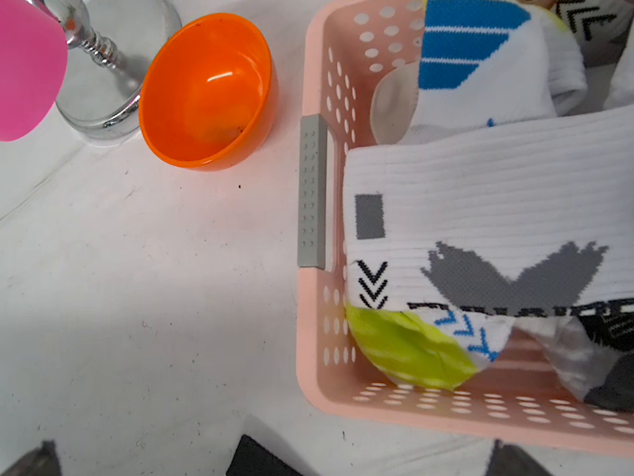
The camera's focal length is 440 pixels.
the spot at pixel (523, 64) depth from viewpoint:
0.208 metres
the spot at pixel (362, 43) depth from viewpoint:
0.270 metres
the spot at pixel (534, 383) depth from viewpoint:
0.258 metres
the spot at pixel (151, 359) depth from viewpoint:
0.342 metres
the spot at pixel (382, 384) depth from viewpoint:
0.261 metres
